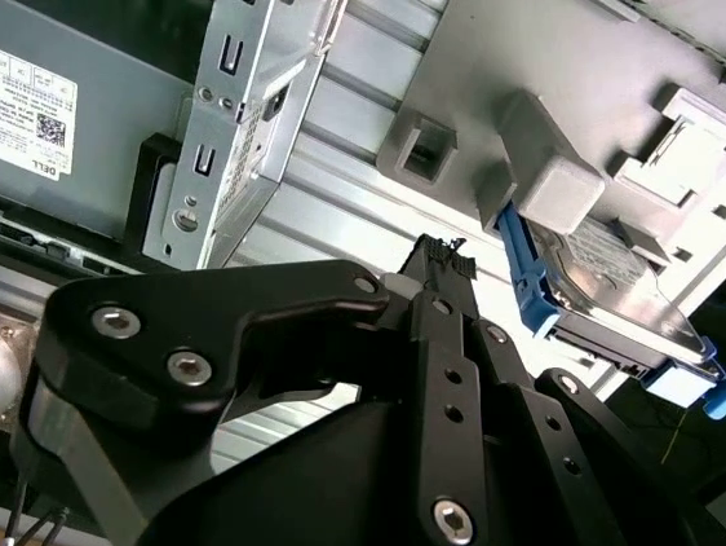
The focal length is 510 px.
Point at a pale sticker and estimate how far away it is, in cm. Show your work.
Location: (36, 100)
Endpoints: (36, 66), (36, 172)
Apparent span = 172 − 66 = 106 px
Actual span ≈ 4.0 cm
Depth = focal length × actual span ÷ apparent span = 510 × 4.0 ÷ 106 = 19.2 cm
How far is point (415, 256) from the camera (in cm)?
16.2
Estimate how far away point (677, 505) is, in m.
0.09
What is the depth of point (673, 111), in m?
0.31
